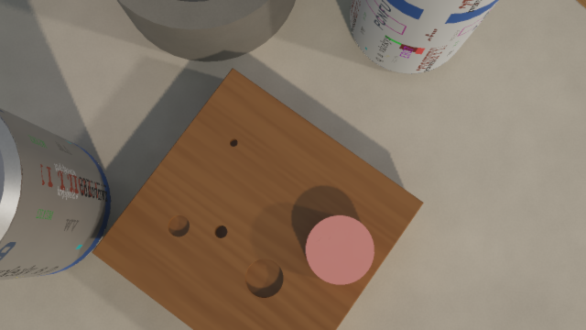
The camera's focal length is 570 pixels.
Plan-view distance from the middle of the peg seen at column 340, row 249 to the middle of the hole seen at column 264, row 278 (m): 0.038 meters
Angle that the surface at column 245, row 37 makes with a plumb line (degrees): 0 deg
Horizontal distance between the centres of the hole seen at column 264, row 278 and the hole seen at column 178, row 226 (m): 0.049 meters
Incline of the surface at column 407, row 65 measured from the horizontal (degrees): 90 deg
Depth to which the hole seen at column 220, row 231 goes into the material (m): 0.007 meters
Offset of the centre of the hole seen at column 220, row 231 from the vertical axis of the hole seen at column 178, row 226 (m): 0.021 meters
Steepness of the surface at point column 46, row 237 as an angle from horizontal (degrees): 90 deg
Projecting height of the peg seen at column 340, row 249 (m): 0.014 meters
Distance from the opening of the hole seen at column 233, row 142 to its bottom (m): 0.004 meters
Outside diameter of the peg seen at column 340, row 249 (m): 0.032 meters
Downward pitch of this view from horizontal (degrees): 82 deg
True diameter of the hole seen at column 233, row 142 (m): 0.004 meters
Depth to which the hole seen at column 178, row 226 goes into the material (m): 0.003 meters
